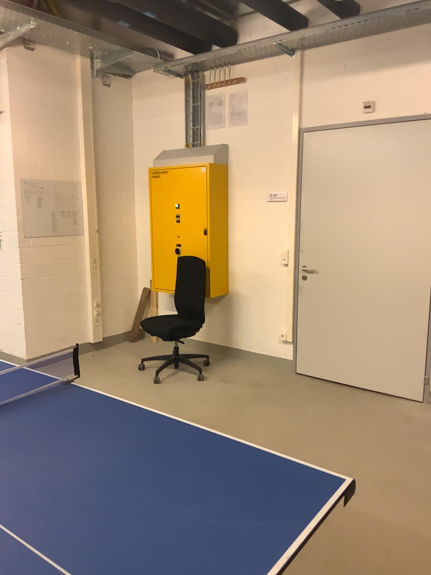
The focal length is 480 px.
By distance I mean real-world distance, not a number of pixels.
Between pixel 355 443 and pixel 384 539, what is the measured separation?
933 mm

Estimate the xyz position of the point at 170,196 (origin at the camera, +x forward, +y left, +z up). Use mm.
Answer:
(4835, 453, 916)

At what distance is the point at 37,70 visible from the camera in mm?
4431

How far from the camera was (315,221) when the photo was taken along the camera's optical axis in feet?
13.9

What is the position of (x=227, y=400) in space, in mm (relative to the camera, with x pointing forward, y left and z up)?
(3929, -95, -919)

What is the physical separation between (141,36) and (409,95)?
2.27 metres

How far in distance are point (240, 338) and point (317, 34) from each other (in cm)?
285

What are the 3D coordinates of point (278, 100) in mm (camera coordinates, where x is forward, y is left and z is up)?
(4279, -570, 1684)

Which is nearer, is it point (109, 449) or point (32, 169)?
point (109, 449)

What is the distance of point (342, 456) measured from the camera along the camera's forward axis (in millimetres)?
3020

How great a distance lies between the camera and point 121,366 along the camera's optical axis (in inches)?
185

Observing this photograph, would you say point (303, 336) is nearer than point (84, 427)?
No

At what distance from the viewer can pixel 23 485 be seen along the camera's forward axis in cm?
141

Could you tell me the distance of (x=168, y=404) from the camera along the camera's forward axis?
3.85 m

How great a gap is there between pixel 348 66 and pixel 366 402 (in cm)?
273

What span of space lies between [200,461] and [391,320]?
285 cm

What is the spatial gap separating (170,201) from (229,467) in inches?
145

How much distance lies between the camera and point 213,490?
4.54 ft

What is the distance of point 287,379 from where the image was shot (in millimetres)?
4361

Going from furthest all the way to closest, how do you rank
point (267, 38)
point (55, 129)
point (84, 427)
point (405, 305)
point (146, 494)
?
point (55, 129), point (267, 38), point (405, 305), point (84, 427), point (146, 494)

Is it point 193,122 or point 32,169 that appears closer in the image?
point 32,169

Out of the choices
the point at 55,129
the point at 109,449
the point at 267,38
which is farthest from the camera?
the point at 55,129

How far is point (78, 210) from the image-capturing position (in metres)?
4.91
